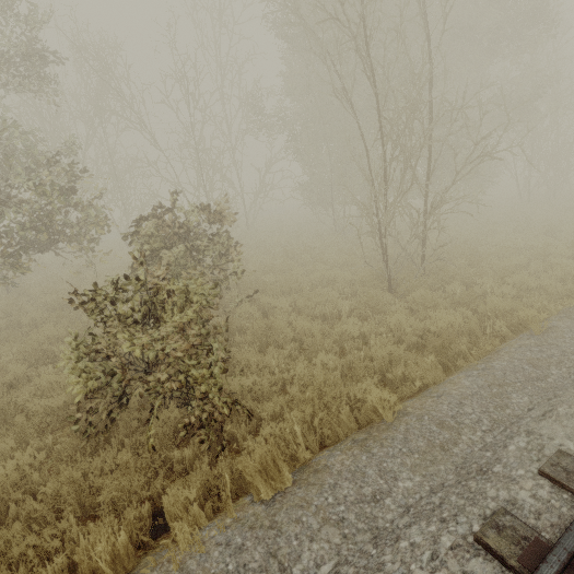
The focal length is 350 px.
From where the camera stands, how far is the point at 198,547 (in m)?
3.08

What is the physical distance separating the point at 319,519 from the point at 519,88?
22190mm

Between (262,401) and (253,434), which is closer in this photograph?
(253,434)

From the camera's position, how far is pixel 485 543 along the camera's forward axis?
8.46 feet

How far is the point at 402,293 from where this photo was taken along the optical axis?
30.2 ft

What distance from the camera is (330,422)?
473 centimetres

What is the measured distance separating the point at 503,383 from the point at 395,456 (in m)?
2.06

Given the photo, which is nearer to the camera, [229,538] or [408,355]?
[229,538]

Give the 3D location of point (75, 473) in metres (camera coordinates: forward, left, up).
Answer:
(4.14, 2.39, -2.13)

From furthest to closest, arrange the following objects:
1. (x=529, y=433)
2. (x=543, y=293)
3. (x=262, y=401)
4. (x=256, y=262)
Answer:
(x=256, y=262)
(x=543, y=293)
(x=262, y=401)
(x=529, y=433)

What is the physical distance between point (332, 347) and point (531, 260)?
25.5 feet

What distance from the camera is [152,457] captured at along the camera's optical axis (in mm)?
4576

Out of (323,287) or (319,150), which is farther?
(319,150)

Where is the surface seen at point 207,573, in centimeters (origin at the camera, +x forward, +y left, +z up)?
(288, 63, -229)

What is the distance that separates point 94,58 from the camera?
15.1m

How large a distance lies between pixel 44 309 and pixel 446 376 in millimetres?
11299

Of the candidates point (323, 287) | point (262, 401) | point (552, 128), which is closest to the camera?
point (262, 401)

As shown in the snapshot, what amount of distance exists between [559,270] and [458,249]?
3.15 metres

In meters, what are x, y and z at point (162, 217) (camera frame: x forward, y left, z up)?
(8.10, 2.83, 1.61)

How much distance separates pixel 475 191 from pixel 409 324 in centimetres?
1294

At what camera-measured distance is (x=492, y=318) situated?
7.00 metres

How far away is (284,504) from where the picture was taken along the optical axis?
3396mm

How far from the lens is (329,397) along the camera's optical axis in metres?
4.78
